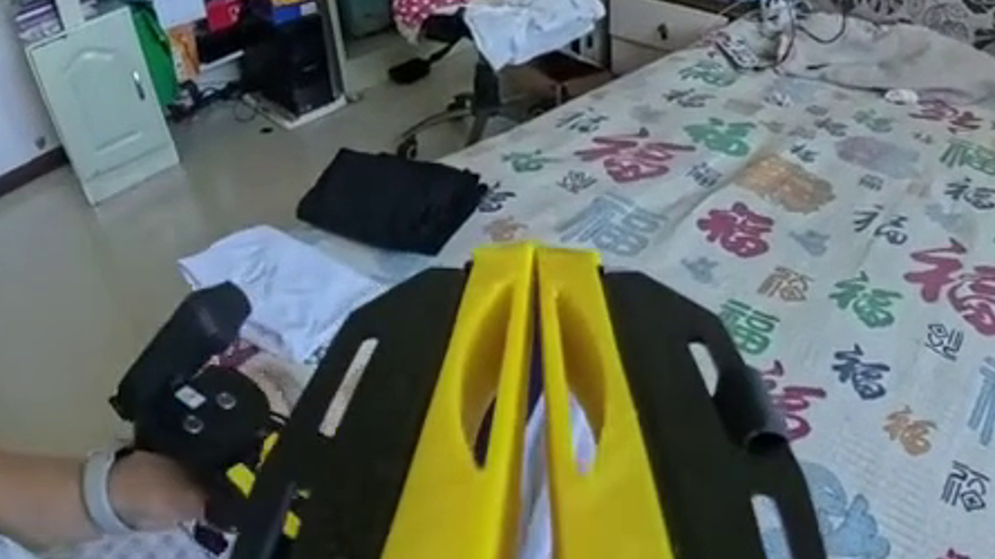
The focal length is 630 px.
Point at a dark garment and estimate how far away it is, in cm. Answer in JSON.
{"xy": [372, 200], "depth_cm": 97.9}
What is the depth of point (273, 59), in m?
2.25
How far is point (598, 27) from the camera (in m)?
2.19
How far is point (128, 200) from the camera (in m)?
2.00
